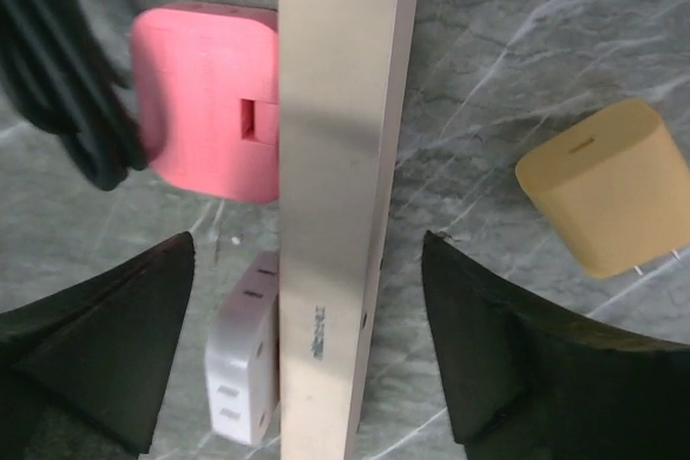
To centre the pink socket in the next shot, should the wrist yaw left or right? Answer: Left
Want the pink socket farther from the image centre? Push it from which side, left or right? Answer: Right
